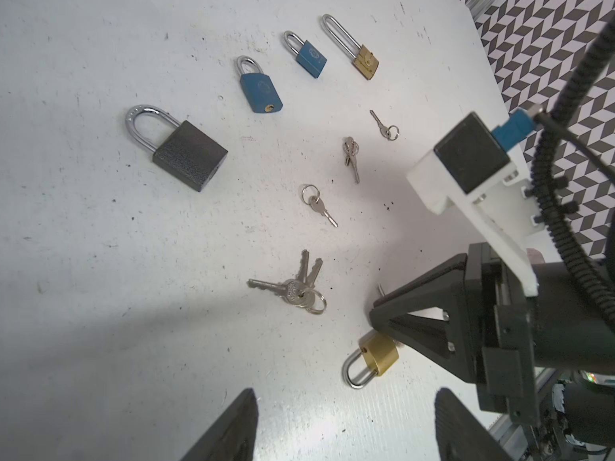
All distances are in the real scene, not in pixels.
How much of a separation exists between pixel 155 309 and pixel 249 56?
0.652ft

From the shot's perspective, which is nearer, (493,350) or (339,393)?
(493,350)

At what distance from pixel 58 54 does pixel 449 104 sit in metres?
0.44

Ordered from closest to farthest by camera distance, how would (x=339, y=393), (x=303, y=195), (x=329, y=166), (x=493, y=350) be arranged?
(x=493, y=350) → (x=339, y=393) → (x=303, y=195) → (x=329, y=166)

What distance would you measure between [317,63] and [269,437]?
28.3 centimetres

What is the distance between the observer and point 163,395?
13.6 centimetres

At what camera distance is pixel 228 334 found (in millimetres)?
158

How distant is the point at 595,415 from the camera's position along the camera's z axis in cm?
24.2

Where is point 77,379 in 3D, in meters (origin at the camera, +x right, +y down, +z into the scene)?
(-0.099, 0.061, 0.126)

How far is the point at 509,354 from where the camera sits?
10.7cm

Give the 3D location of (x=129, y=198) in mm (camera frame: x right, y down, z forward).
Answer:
(-95, -15, 161)

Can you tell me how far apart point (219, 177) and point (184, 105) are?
50mm

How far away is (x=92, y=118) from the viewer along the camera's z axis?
0.17 m

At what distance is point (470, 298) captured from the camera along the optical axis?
0.14 m

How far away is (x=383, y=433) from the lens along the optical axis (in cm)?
17.8

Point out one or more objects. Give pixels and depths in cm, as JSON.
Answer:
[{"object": "bench", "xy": [54, 279], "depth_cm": 13.6}]

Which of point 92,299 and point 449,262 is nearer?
point 92,299

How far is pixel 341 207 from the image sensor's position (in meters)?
0.23
